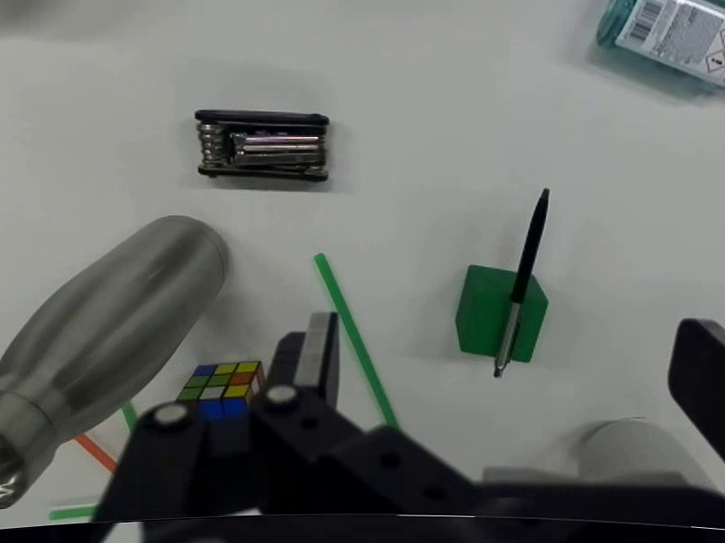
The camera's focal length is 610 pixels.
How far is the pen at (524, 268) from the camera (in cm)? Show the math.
Physical size ≈ 13.3 cm
Edges: (498, 377), (544, 188)
Size in pixels = √((544 − 498)² + (377 − 188)²) = 195 px
Distance = focal length × physical size / size in pixels = 610 × 13.3 / 195 = 41.6 cm
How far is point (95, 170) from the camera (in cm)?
44.2
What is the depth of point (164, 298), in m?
0.359
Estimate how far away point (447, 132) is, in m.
0.421
